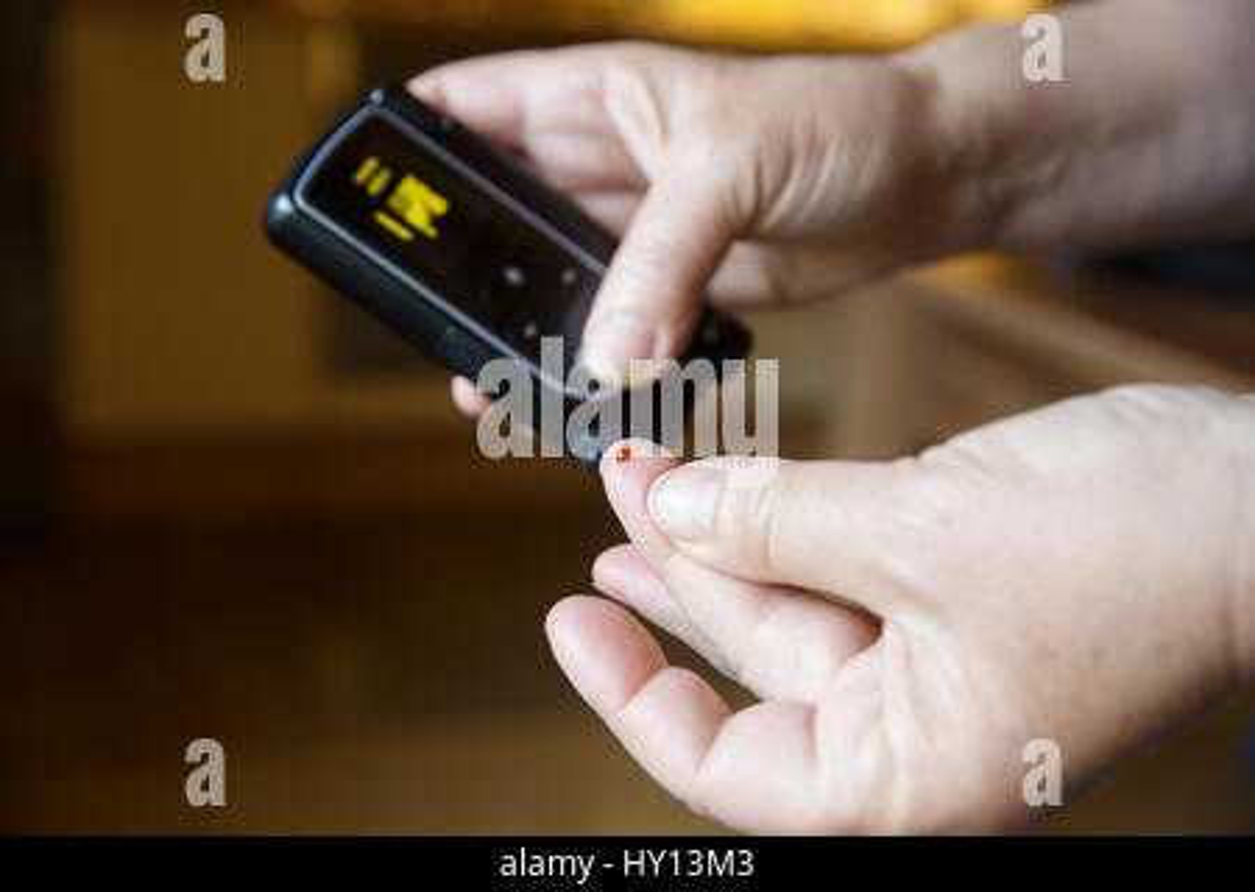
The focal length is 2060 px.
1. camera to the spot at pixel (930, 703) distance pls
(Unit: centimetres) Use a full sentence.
Along the camera's viewing axis, the spot at pixel (930, 703) is 28.6 cm out.
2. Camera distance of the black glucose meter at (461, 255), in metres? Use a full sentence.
The estimated depth of the black glucose meter at (461, 255) from the camera is 0.375 m.
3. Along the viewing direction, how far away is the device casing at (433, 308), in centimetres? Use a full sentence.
Seen from the camera, the device casing at (433, 308) lies at a depth of 36.7 cm.
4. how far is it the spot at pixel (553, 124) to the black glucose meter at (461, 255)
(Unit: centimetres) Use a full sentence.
The estimated distance from the black glucose meter at (461, 255) to the spot at pixel (553, 124) is 4.5 cm.
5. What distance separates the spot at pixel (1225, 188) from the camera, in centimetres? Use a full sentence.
The range from the camera to the spot at pixel (1225, 188) is 40.5 cm.
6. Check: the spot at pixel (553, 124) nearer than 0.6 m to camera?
yes
